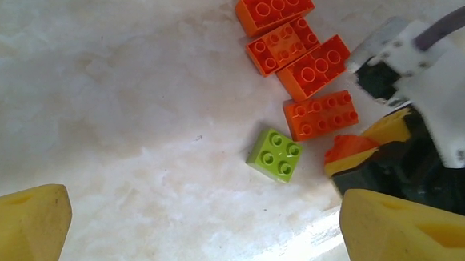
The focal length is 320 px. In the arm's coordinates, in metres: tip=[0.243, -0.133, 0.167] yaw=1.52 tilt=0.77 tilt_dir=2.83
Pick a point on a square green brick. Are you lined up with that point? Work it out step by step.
Square green brick: at (274, 154)
Where the gripper would land if it went straight down: (157, 187)
Error right in the picture ≈ 0.088 m
Error up in the picture ≈ 0.025 m
Picture right, in the arm's axes = (cos(yaw), sin(yaw)) = (cos(1.52), sin(1.52)) = (0.051, 0.999)
Picture up, in the arm's axes = (-sin(yaw), cos(yaw)) = (-0.999, 0.051)
Move = error right × picture right + error up × picture up = 0.088 × (0.051, 0.999) + 0.025 × (-0.999, 0.051) = (-0.020, 0.089) m
Goal = tip + move = (0.243, -0.133) + (-0.020, 0.089) = (0.223, -0.044) m
Distance to move = √((-0.020)² + 0.089²) = 0.091 m
Lined up (within 0.02 m)? 0.091 ≥ 0.02, so no
